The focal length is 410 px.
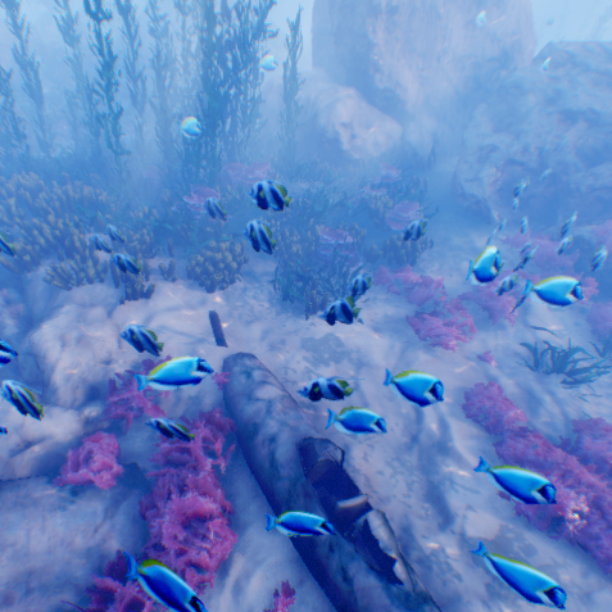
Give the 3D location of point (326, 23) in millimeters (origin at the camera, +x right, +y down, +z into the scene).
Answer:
(812, -12436, 19464)

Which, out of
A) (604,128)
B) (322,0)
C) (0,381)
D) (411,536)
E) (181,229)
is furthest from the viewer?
(322,0)

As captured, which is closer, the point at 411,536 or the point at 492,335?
the point at 411,536

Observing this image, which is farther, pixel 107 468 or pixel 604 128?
pixel 604 128

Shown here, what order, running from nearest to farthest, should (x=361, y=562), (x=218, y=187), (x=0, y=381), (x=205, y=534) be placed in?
(x=361, y=562) → (x=205, y=534) → (x=0, y=381) → (x=218, y=187)

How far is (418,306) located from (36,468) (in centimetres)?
948

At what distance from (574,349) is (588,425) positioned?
197 centimetres

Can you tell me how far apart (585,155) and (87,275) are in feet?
50.8

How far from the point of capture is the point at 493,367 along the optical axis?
9.99 m

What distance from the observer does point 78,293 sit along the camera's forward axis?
366 inches

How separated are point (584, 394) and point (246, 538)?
8.04 m

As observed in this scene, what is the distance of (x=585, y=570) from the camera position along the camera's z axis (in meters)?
5.86

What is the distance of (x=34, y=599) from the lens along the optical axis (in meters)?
4.53

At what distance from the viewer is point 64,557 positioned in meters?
5.06

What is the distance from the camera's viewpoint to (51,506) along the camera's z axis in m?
5.61

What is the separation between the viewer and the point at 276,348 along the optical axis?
374 inches

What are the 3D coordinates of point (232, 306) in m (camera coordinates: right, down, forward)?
(-1.92, 0.03, 10.53)

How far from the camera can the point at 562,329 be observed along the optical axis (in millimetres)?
11242

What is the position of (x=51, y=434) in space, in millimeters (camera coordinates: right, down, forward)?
(-4445, 2247, 6698)

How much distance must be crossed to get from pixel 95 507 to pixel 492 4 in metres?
21.6

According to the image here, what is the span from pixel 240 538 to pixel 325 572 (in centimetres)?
137

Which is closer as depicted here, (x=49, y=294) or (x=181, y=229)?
(x=49, y=294)

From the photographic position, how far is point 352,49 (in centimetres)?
1594
